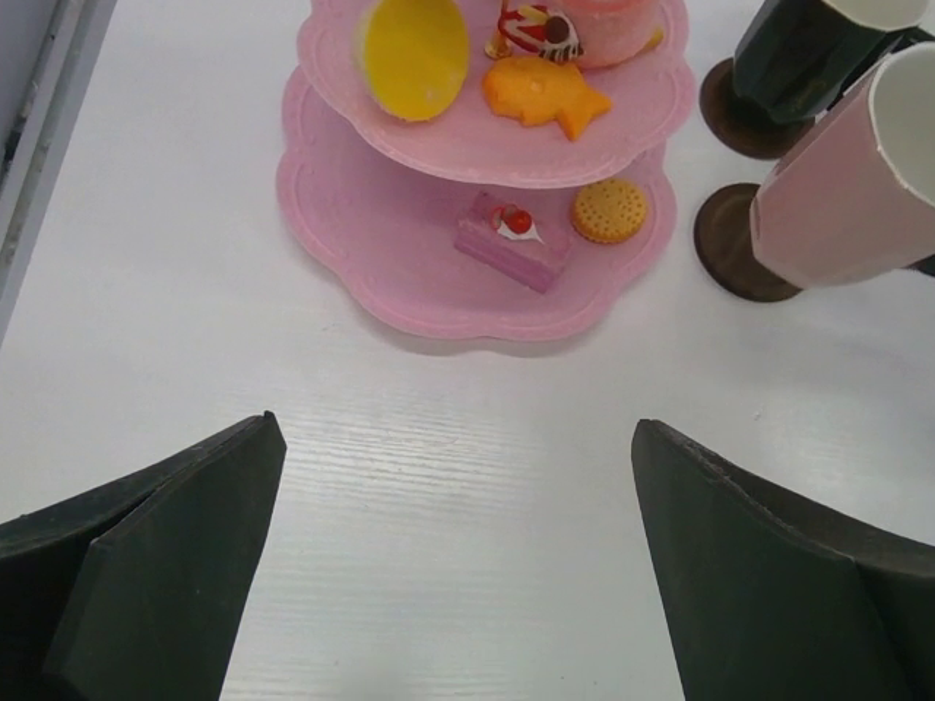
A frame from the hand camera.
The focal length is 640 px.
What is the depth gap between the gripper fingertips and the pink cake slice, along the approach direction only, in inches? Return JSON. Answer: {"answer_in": 7.9}
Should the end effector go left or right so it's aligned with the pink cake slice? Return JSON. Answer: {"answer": "right"}
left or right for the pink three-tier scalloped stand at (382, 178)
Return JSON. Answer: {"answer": "left"}
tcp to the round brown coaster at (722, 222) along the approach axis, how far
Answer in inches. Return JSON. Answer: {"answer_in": 10.5}
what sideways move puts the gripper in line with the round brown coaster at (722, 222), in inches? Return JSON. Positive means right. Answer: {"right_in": 6.6}
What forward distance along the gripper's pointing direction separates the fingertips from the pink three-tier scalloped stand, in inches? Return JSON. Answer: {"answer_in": 10.5}
